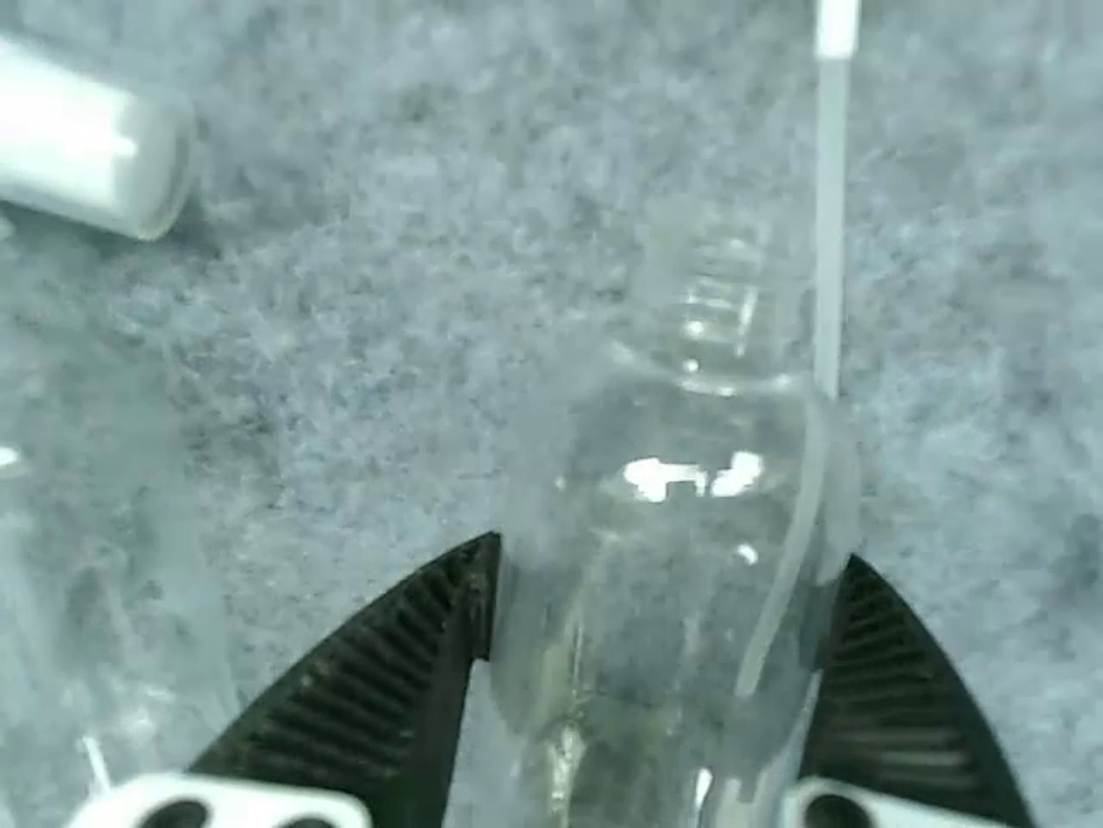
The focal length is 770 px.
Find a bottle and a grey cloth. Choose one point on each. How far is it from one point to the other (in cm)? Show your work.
Bottle: pixel (679, 526), depth ≈ 11.4 cm
Grey cloth: pixel (435, 171), depth ≈ 10.0 cm
Offset in the image plane ≈ 5.8 cm
Depth offset = 11.4 - 10.0 = 1.4 cm
Straight-line distance = √(offset in the image plane² + depth offset²) = √(5.8² + 1.4²) = 6.0 cm
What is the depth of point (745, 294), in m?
0.10
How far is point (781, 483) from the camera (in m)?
0.11
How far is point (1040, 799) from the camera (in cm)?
14.0
